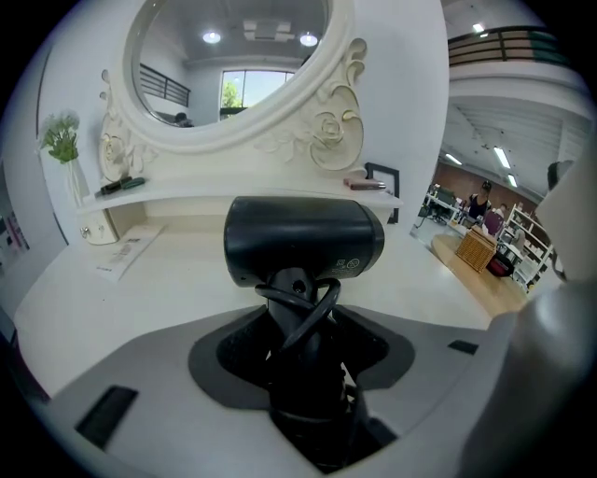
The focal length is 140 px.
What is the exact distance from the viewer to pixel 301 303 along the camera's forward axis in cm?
8.5

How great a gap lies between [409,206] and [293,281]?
0.518 metres

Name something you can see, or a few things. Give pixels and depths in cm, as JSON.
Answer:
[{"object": "hair dryer", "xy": [302, 240], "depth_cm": 9.9}]

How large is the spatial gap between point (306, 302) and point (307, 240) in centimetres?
4.3

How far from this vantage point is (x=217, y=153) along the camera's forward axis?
0.226 m

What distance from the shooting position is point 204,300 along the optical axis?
12.9cm

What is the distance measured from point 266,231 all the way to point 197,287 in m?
0.126

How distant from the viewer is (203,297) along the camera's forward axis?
0.131m

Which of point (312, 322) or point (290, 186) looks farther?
point (290, 186)

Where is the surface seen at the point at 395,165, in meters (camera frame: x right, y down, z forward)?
(0.265, -0.203, 0.330)

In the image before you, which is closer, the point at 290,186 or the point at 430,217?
the point at 290,186

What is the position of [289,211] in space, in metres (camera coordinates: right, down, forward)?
(-0.009, -0.019, 0.103)

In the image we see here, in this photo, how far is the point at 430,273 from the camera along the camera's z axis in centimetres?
20.0

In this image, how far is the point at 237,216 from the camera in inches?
3.78

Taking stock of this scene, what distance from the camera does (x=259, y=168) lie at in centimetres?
25.7

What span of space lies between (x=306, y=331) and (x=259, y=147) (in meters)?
0.290

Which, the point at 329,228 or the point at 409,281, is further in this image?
the point at 409,281

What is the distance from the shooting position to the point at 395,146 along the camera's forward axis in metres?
0.300
